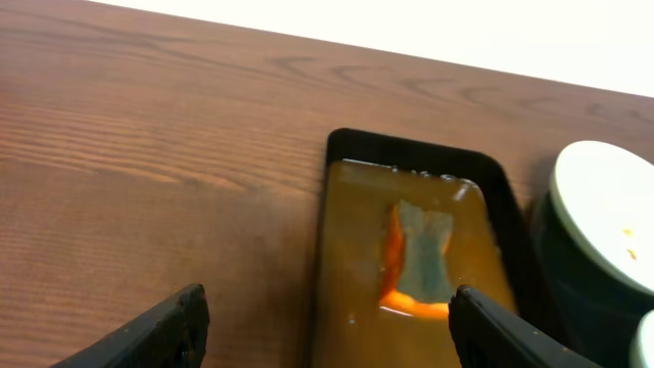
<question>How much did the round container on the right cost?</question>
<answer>I can't tell its price from a photo.</answer>
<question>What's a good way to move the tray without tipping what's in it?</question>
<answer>Keep it level and move slowly.</answer>
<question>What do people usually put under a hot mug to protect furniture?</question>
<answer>A coaster.</answer>
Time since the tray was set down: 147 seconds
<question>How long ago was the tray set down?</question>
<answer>The tray was set down 147 seconds ago.</answer>
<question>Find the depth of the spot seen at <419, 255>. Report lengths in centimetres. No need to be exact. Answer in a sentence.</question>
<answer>The camera depth at the spot seen at <419, 255> is 29 cm.</answer>
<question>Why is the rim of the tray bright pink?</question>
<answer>The tray's rim is actually black, not pink.</answer>
